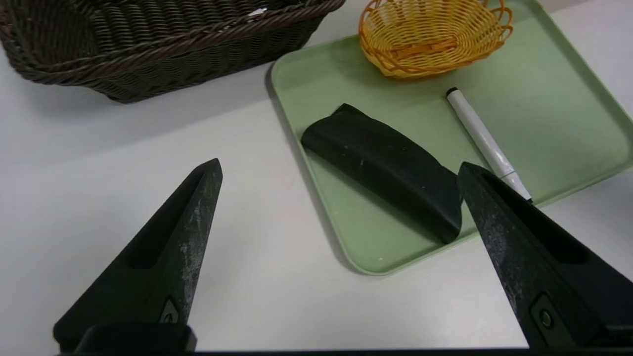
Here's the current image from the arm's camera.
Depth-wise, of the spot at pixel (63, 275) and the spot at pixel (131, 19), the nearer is the spot at pixel (63, 275).
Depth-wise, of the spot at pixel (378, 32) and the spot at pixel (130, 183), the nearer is the spot at pixel (130, 183).
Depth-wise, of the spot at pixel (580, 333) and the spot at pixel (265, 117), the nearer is the spot at pixel (580, 333).
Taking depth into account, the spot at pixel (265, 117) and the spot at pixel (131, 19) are 206 mm apart.
